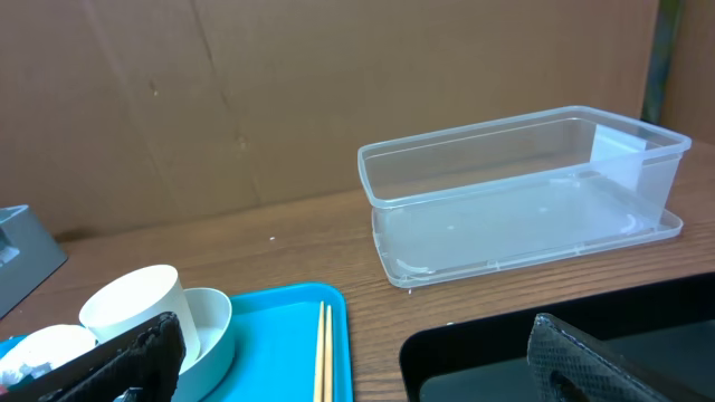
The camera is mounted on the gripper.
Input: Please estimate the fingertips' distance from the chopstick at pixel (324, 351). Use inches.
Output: The fingertips are 9.8 in from the chopstick at pixel (324, 351).
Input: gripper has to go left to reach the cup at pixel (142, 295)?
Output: Yes.
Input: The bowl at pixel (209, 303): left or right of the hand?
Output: Easy: left.
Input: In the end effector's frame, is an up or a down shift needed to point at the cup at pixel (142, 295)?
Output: For pointing at the cup at pixel (142, 295), the required vertical shift in the end effector's frame is down.
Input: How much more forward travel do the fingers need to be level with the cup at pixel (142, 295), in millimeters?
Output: The cup at pixel (142, 295) is 166 mm ahead.
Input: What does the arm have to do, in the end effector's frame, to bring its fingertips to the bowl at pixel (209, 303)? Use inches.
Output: Using the gripper's own axes, the move from the fingertips to the bowl at pixel (209, 303) is 5.6 in to the left, 6.6 in down and 8.1 in forward.
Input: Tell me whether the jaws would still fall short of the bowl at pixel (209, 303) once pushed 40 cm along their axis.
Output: No.
